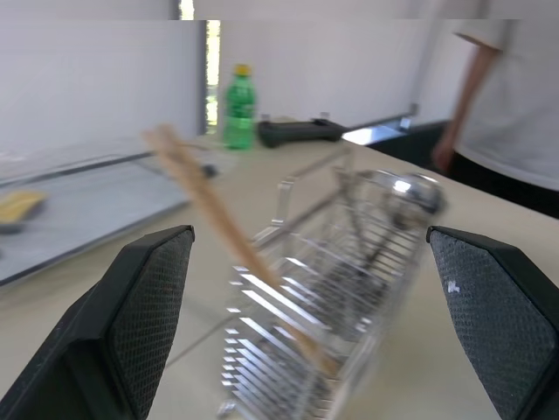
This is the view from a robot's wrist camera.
Compute the depth of the spot at pixel column 476, row 290 in camera coordinates. Roughly is fine.

~3 inches

Compute the depth of the spot at pixel column 469, row 332 in camera coordinates. Roughly is fine.

~3 inches

Compute the depth of the spot at pixel column 225, row 377 in camera coordinates. Roughly is fine.

~10 inches

Compute the depth of the spot at pixel column 465, row 127 in camera coordinates. Roughly is fine.

~35 inches

Compute the depth of the spot at pixel column 139, row 309 in camera coordinates. Roughly is fine.

~3 inches

Compute the depth of the spot at pixel column 236, row 340 in camera coordinates. Roughly is fine.

~9 inches

